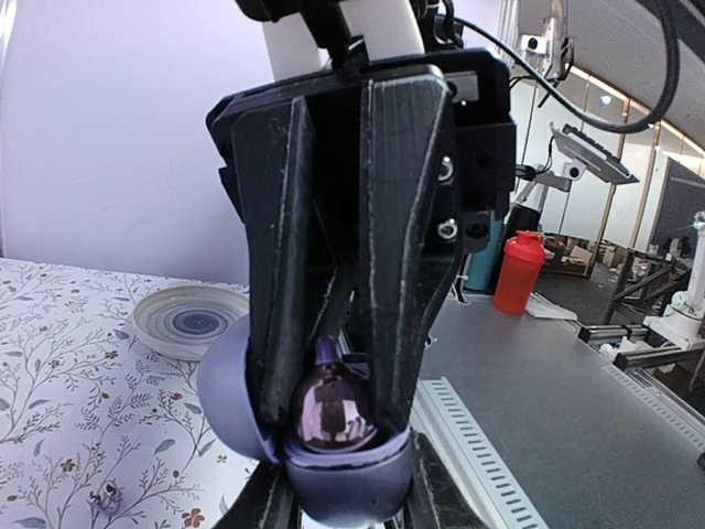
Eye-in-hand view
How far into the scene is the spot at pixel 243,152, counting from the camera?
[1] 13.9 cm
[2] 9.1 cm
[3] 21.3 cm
[2]
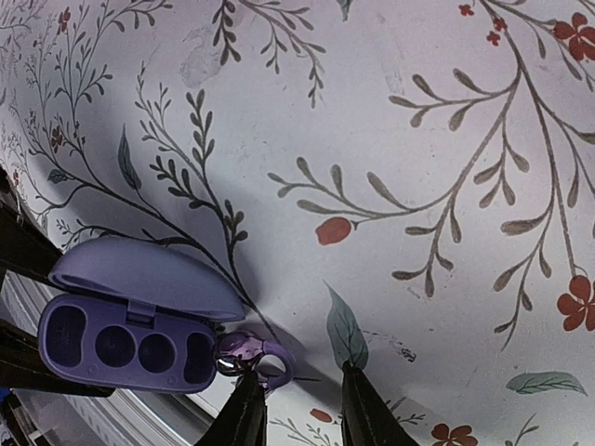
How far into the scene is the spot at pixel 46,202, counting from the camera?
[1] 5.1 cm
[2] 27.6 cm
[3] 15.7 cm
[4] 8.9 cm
[3]
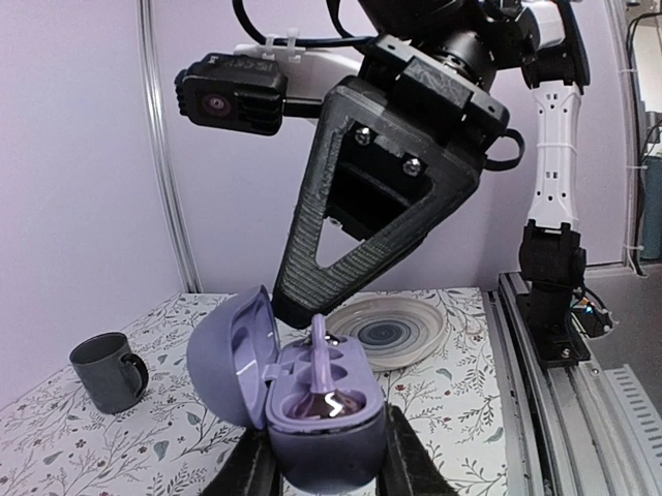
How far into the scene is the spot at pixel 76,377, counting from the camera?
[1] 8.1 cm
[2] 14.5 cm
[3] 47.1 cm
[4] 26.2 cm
[3]
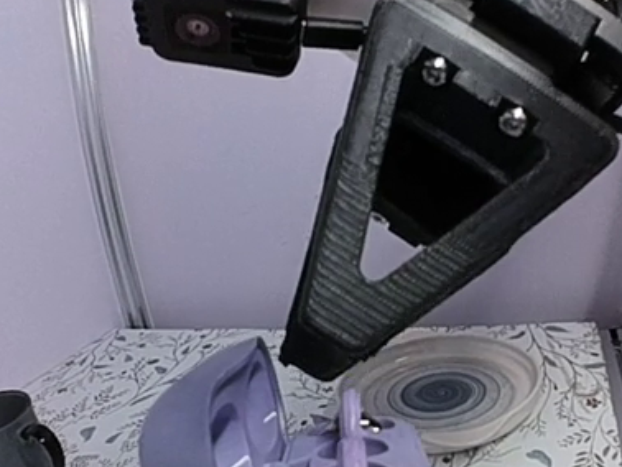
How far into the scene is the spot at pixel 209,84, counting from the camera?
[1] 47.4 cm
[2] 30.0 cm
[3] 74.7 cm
[3]
